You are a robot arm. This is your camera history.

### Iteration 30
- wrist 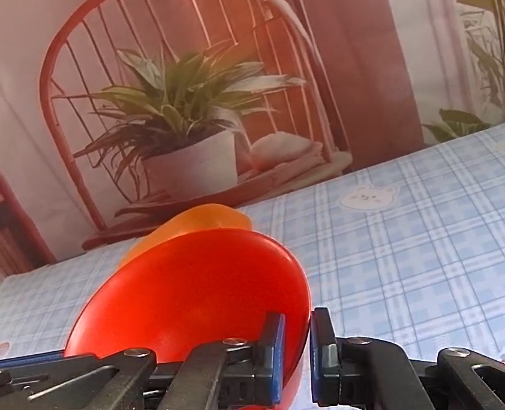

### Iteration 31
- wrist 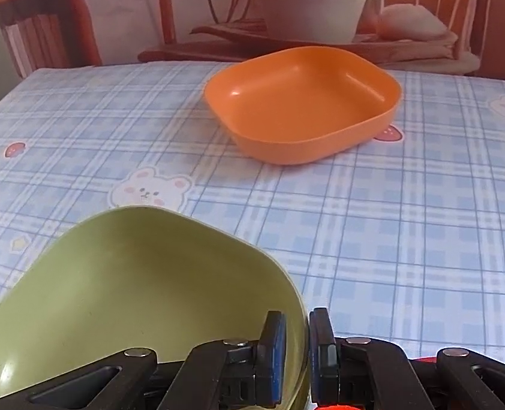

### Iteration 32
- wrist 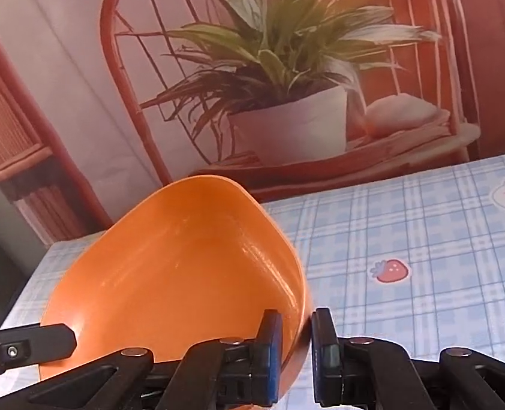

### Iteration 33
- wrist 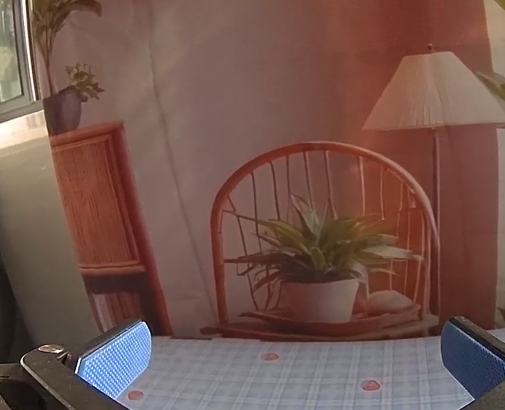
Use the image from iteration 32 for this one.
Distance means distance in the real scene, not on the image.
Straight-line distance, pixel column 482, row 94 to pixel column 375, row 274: 11.4 inches.
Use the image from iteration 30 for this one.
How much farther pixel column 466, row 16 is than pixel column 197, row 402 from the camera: 18.0 inches.
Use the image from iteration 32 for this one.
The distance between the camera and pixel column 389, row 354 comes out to 3.4 inches.
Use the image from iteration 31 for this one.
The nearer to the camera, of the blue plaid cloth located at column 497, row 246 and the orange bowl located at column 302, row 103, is the blue plaid cloth.
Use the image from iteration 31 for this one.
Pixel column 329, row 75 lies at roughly 16.0 inches from the camera.
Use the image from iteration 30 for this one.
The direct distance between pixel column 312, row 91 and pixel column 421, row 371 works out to 22.1 inches.
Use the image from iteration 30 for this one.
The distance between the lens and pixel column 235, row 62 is 23.1 inches.
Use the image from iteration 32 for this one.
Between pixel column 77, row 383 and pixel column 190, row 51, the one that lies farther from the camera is pixel column 190, row 51.
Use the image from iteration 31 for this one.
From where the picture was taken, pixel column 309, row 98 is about 15.6 inches away.
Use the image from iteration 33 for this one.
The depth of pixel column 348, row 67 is 27.7 inches.
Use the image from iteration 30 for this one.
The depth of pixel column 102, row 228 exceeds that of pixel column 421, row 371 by 25.9 inches.
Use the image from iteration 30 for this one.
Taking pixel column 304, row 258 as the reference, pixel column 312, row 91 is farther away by 7.0 inches.
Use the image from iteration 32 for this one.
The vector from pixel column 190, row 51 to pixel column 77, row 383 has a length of 18.7 inches.
